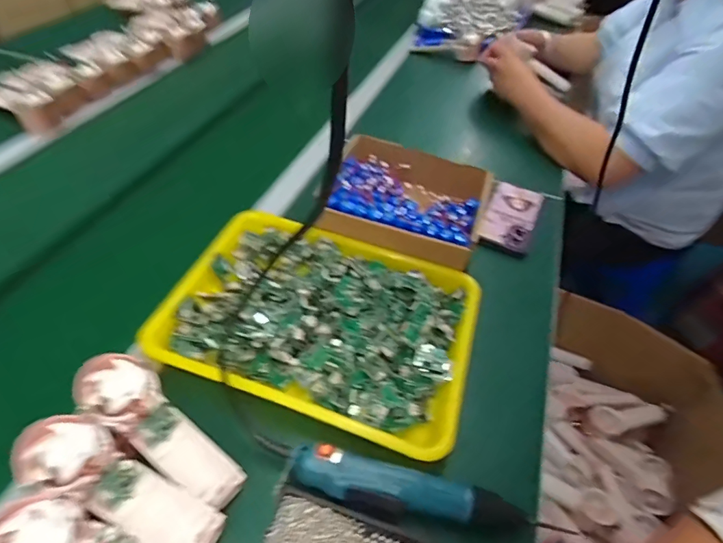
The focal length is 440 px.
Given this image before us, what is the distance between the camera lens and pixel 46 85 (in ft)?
2.43

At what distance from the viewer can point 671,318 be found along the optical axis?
51.82 inches

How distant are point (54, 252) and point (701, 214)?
1.33 meters

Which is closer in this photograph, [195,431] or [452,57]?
[195,431]

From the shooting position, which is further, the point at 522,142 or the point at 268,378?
the point at 522,142

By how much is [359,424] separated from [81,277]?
790 mm

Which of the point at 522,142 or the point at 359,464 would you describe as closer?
the point at 359,464

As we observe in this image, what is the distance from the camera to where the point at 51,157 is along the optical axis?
0.88m

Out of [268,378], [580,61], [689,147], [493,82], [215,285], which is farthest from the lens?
[580,61]

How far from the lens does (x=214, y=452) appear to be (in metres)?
0.38

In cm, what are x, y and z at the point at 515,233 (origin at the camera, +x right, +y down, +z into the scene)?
(22.4, -5.5, 65.2)

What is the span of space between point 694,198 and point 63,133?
1.18 meters

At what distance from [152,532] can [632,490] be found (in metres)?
0.94

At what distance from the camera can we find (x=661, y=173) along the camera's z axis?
0.77m

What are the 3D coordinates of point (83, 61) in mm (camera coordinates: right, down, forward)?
(-525, -395, 802)

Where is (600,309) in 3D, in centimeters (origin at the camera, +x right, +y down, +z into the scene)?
(51.8, 8.3, 98.4)

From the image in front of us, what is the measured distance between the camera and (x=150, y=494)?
34.9cm

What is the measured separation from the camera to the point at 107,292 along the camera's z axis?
94.2cm

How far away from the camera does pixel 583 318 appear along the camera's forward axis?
3.308 feet

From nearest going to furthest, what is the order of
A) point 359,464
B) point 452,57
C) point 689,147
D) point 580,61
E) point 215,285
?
point 359,464 → point 215,285 → point 689,147 → point 452,57 → point 580,61

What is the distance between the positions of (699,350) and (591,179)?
86.8 centimetres

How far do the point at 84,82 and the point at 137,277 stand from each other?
412mm

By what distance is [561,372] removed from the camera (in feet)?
3.57
